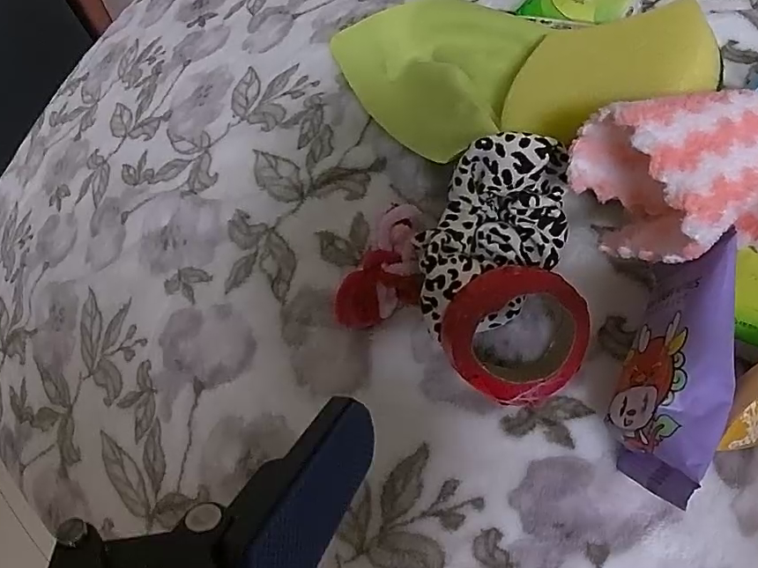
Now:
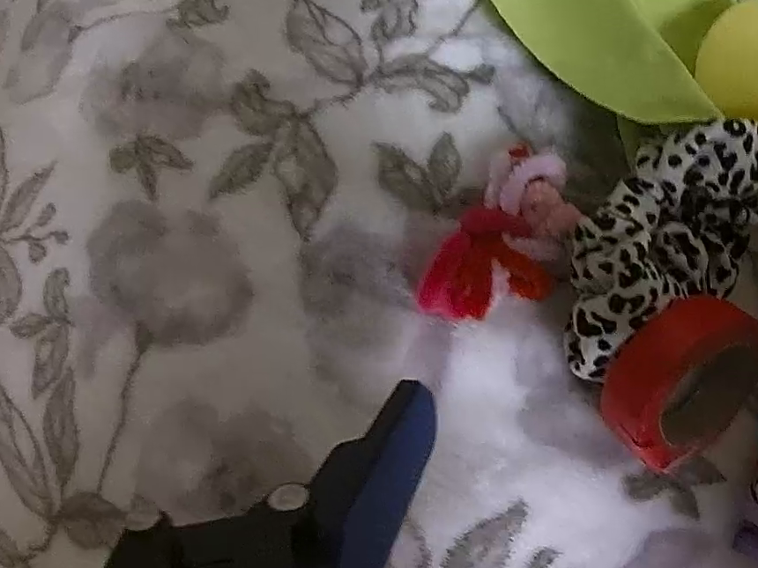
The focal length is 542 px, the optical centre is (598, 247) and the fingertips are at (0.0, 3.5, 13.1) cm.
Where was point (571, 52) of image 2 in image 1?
[419, 127]
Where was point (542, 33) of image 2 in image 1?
[403, 122]
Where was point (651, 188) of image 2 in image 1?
[460, 205]
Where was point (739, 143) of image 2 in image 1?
[493, 152]
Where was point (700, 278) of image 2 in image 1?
[515, 256]
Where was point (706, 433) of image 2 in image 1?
[555, 373]
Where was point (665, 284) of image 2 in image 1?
[466, 265]
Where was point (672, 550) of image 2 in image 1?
[554, 476]
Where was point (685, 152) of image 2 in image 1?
[460, 173]
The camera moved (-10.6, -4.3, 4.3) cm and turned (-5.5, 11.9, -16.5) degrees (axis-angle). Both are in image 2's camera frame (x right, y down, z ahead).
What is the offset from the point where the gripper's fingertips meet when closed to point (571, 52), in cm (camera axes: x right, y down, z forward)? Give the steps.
In image 1: (419, 127)
Lens distortion: small
Corrected for the turn = (419, 127) rotated by (5.5, -11.9, 16.5) degrees = (333, -12)
Disparity in x = 333 - 571 = -238 px
Pixels from centre = 333 - 598 = -265 px
Depth = (focal length * move right - pixels from centre * move ahead) / disparity = (542 * (-10.6) - (-265) * 4.3) / (-238) = (-5745.2 - (-1139.5)) / (-238) = -4605.7 / (-238) = 19.4 cm
Right of the camera ≈ -1.0 cm
Down from the camera ≈ -7.3 cm
Offset = (right, down, depth) - fingertips = (-1.0, -7.3, 19.4) - (0.0, 3.5, 13.1) = (-1.0, -10.8, 6.3) cm
Between the fingers? no
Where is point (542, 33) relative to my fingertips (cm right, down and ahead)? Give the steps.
In image 1: (403, 122)
Lens distortion: large, but it has little effect on this depth
Corrected for the turn = (403, 122) rotated by (5.5, -11.9, 16.5) degrees = (315, -24)
Disparity in x = 315 - 542 = -227 px
Pixels from centre = 315 - 598 = -283 px
Depth = (focal length * move right - pixels from centre * move ahead) / disparity = (542 * (-10.6) - (-283) * 4.3) / (-227) = (-5745.2 - (-1216.9)) / (-227) = -4528.3 / (-227) = 19.9 cm
Right of the camera ≈ -2.2 cm
Down from the camera ≈ -8.4 cm
Offset = (right, down, depth) - fingertips = (-2.2, -8.4, 19.9) - (0.0, 3.5, 13.1) = (-2.2, -11.9, 6.8) cm
Between the fingers? no
